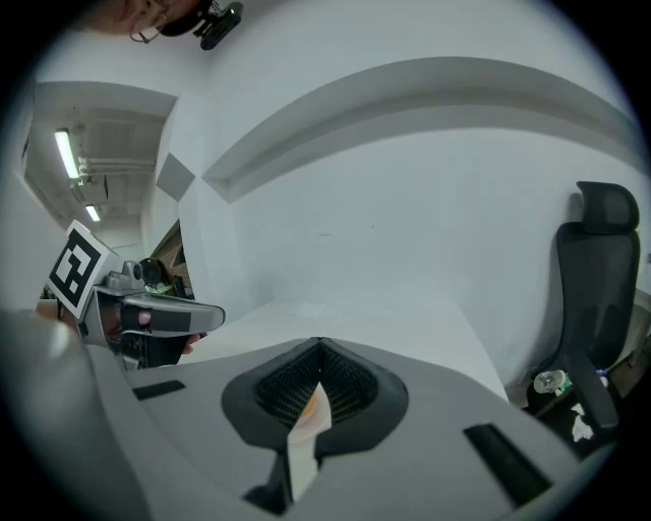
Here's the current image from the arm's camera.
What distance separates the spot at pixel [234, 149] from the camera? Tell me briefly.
Roughly 0.514 m.
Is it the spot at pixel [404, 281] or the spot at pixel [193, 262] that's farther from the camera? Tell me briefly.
I'd go with the spot at pixel [193, 262].
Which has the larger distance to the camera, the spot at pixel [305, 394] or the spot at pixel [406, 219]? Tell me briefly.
Probably the spot at pixel [406, 219].
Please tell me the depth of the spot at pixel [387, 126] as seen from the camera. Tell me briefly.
Maybe 0.387 m.
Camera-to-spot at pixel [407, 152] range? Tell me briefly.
The depth is 0.383 m.
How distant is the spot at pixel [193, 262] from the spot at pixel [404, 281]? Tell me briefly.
Somewhere around 1.100 m.
